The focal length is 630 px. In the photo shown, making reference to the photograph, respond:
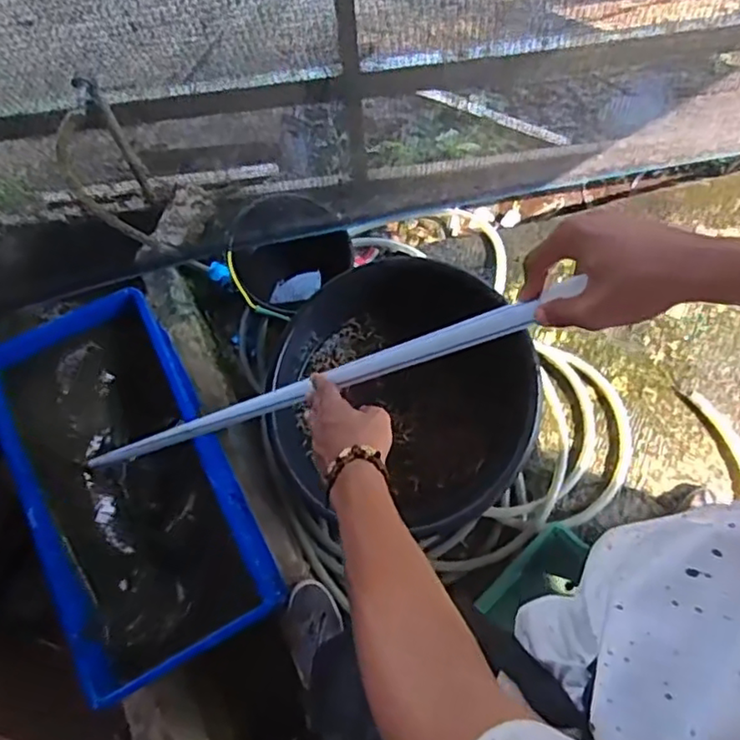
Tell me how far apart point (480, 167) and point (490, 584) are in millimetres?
1021

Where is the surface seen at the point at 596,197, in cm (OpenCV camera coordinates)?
(63.2, -48.1, 175.1)

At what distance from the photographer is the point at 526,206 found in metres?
1.72

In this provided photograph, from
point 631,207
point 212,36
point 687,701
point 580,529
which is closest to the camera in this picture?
point 687,701

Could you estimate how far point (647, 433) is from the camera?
1.34m

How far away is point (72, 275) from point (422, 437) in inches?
38.28

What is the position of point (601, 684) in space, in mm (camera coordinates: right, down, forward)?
(117, 159, 317)

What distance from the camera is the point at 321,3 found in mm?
1054

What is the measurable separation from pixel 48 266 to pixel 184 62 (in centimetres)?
70.1

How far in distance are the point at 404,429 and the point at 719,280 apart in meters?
0.94

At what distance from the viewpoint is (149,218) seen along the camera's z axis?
1592mm

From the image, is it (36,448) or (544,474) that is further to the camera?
(544,474)

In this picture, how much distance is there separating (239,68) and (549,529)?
109.1 cm

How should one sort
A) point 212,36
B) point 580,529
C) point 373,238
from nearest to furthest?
point 212,36 → point 580,529 → point 373,238

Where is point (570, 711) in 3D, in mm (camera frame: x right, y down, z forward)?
(122, 207, 381)

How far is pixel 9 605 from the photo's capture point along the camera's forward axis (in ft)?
4.57

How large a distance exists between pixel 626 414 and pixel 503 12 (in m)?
0.85

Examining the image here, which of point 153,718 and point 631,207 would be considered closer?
point 153,718

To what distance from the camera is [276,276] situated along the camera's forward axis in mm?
1712

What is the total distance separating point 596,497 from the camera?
51.96 inches

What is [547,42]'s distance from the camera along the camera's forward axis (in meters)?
1.24

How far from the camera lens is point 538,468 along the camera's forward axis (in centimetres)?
135.9
